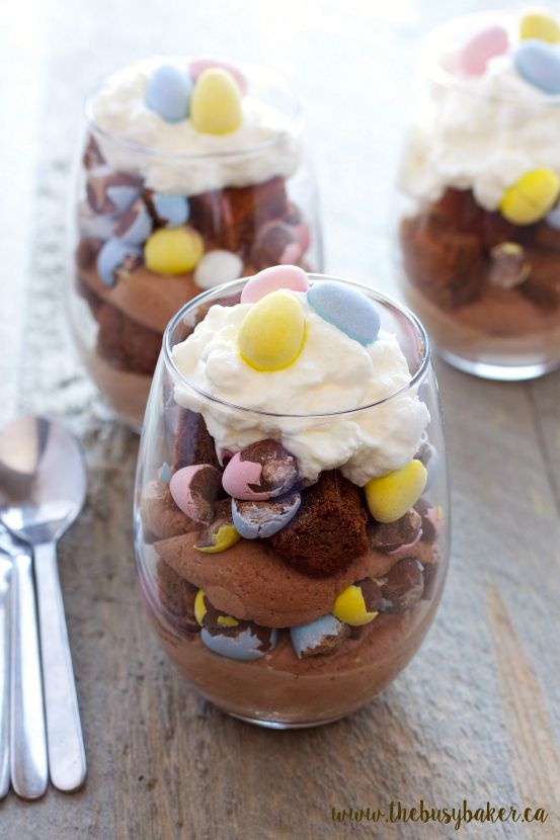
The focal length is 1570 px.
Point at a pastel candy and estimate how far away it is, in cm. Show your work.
Location: (272, 332)
Edge pixels: (256, 369), (289, 292)
Size in pixels = √((289 − 256)² + (369 − 292)²) = 84 px
Actual size ≈ 2.2 cm
Depth = focal length × actual size ÷ size in pixels = 1570 × 2.2 ÷ 84 = 41.1 cm
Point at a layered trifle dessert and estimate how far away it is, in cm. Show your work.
Location: (293, 497)
Edge pixels: (285, 724), (297, 270)
Size in pixels = √((297 − 285)² + (724 − 270)²) = 454 px
Actual size ≈ 12.2 cm
Depth = focal length × actual size ÷ size in pixels = 1570 × 12.2 ÷ 454 = 42.2 cm
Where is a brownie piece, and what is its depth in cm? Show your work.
Location: (325, 527)
Edge pixels: (300, 571), (351, 483)
Size in pixels = √((351 − 300)² + (571 − 483)²) = 102 px
Actual size ≈ 2.7 cm
Depth = focal length × actual size ÷ size in pixels = 1570 × 2.7 ÷ 102 = 41.6 cm
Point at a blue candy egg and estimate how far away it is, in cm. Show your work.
Location: (239, 644)
Edge pixels: (203, 641), (275, 644)
Size in pixels = √((275 − 203)² + (644 − 641)²) = 72 px
Actual size ≈ 2.0 cm
Depth = focal length × actual size ÷ size in pixels = 1570 × 2.0 ÷ 72 = 43.6 cm
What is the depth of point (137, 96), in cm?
54.4
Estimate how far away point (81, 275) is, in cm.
55.4
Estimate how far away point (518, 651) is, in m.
0.490
